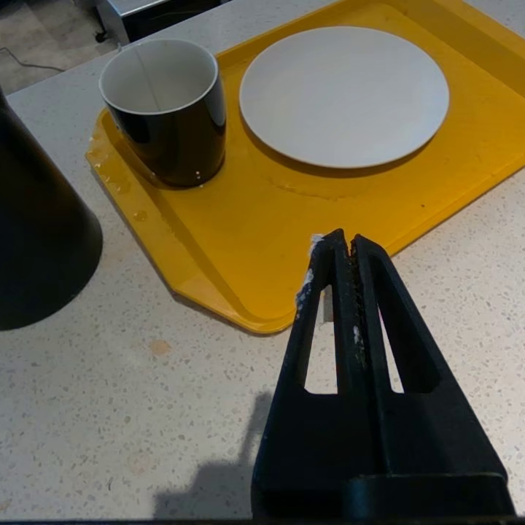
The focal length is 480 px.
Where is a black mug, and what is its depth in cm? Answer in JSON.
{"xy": [160, 79], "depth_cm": 40.0}
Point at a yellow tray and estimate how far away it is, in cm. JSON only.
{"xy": [224, 232], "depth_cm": 40.1}
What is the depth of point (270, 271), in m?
0.381
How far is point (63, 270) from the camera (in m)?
0.351
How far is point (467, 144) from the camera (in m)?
0.451
